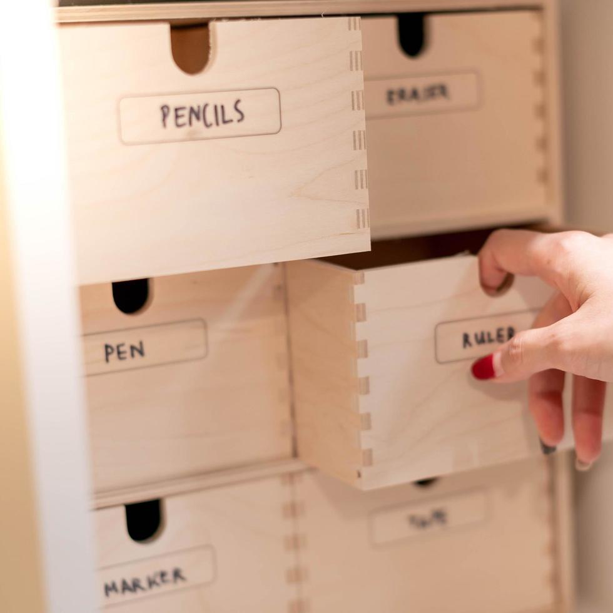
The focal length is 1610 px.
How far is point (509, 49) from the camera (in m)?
0.887
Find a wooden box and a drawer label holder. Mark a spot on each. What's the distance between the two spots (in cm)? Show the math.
Wooden box: at (213, 146), depth ≈ 72.0 cm
Drawer label holder: at (199, 117), depth ≈ 71.8 cm
Difference in the image plane ≈ 1.4 cm
Depth difference = 72.0 - 71.8 = 0.2 cm
Distance = √(difference in the image plane² + depth difference²) = √(1.4² + 0.2²) = 1.4 cm
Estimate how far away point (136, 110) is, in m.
0.710
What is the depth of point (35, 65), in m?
0.616
